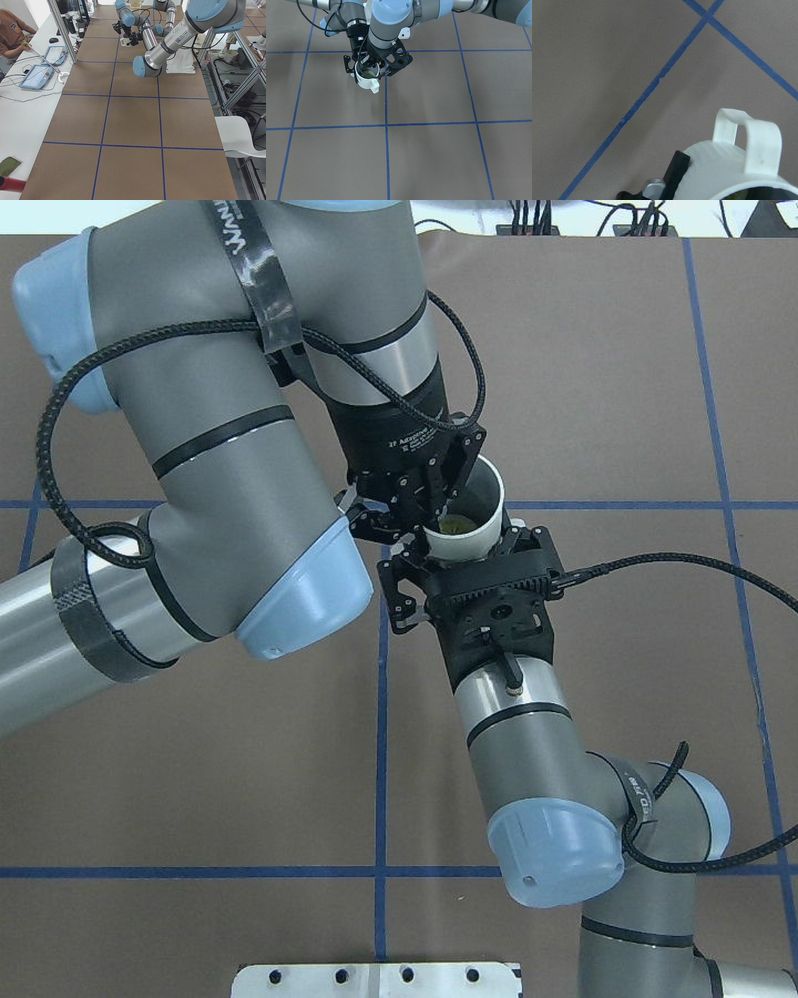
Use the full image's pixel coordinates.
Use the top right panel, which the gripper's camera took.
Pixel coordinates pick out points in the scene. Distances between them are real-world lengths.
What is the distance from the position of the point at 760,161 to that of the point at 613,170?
274mm

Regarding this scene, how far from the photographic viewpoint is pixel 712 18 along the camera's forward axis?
0.34 meters

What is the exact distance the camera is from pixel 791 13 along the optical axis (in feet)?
1.12

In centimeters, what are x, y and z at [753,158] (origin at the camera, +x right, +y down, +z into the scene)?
(5.3, 3.5, 15.3)

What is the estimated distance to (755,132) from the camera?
0.513ft

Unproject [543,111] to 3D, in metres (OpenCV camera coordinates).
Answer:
(-0.170, 0.015, 0.350)

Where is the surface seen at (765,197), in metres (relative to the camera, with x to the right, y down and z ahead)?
(0.078, 0.075, 0.196)

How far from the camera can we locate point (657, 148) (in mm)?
376

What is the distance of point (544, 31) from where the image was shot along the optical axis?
1.063ft

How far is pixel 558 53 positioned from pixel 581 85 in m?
0.05

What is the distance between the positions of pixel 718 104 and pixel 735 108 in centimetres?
2.7

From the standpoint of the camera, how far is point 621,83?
1.141 feet

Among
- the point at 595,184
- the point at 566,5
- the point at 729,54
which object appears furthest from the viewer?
the point at 595,184

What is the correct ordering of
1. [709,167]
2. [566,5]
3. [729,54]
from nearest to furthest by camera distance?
[709,167] < [566,5] < [729,54]

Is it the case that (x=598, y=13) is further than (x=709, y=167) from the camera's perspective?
Yes

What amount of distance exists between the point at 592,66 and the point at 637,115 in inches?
3.65

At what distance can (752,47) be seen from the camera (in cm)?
35.0

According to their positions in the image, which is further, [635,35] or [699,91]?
[699,91]

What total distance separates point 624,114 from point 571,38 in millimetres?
124

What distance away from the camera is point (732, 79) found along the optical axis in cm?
35.8

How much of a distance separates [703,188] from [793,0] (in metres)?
0.30

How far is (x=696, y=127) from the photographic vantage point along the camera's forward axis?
0.37 metres

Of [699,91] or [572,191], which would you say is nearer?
[699,91]
